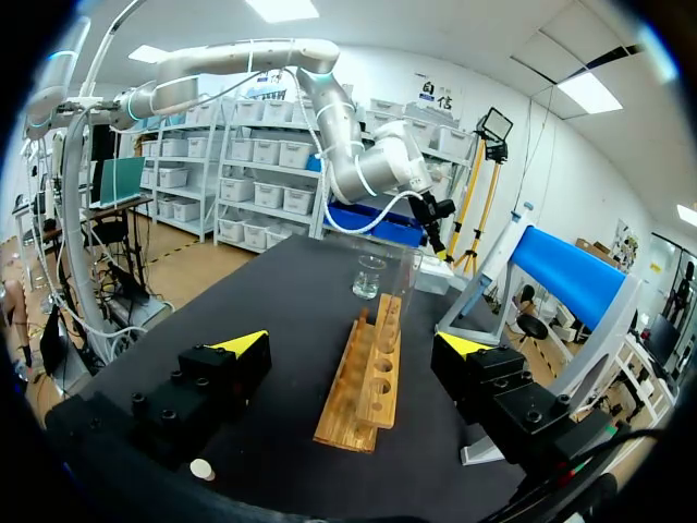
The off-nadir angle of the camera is 68 degrees.
